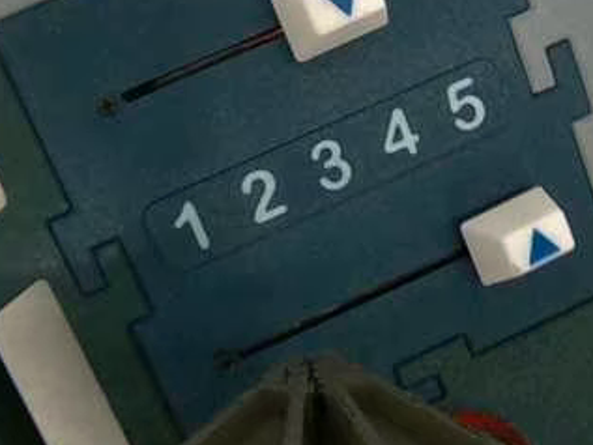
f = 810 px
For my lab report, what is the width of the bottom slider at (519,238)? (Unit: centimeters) approximately 1.9cm
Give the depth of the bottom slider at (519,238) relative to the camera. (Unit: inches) approximately 6.0in
